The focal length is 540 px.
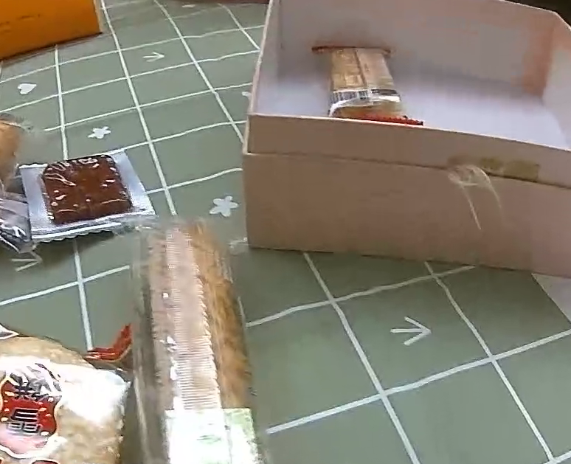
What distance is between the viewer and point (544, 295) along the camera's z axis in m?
0.232

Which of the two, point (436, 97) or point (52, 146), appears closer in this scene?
point (52, 146)

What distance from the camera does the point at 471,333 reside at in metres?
0.214

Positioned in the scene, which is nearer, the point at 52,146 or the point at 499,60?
the point at 52,146

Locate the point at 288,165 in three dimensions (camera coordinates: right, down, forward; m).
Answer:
(0.002, -0.026, 0.217)

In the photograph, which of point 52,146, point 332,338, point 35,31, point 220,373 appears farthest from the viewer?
point 35,31

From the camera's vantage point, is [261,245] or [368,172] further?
[261,245]

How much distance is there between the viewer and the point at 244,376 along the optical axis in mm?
168

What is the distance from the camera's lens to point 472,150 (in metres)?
0.204

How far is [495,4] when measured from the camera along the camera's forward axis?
0.339 m

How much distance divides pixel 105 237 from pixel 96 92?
0.159m

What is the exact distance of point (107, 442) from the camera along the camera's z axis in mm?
162

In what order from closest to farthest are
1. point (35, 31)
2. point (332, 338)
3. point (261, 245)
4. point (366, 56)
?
point (332, 338)
point (261, 245)
point (366, 56)
point (35, 31)

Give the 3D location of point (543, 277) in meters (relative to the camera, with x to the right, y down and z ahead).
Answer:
(0.122, 0.016, 0.239)

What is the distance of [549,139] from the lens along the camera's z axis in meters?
0.333

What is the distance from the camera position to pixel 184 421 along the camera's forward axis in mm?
149

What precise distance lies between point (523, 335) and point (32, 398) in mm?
193

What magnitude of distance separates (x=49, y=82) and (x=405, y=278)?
0.302 m

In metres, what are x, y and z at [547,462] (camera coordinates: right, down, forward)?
(0.098, 0.078, 0.172)

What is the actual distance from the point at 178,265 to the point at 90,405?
5.9cm

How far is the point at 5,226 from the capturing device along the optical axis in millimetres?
239

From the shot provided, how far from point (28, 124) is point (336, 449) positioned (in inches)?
11.47

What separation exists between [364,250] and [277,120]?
0.238 ft
